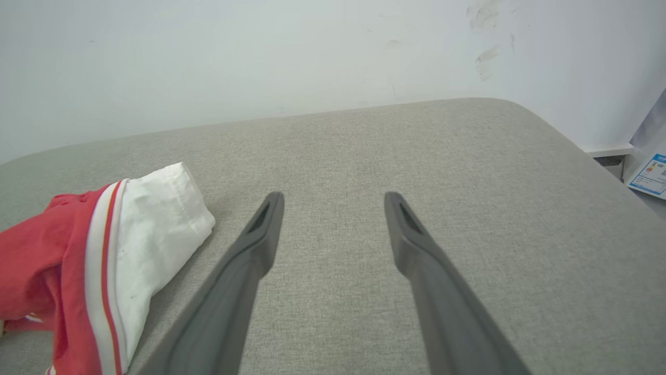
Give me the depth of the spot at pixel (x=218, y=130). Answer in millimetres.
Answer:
455 mm
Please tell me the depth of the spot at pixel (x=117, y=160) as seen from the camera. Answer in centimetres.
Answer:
41.1 cm
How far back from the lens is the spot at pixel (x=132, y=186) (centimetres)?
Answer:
21.6 cm
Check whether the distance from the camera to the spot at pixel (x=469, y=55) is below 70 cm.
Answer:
yes
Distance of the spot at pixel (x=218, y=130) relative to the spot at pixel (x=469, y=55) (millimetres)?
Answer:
555 mm
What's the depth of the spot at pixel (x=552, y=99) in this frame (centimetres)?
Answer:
61.9 cm
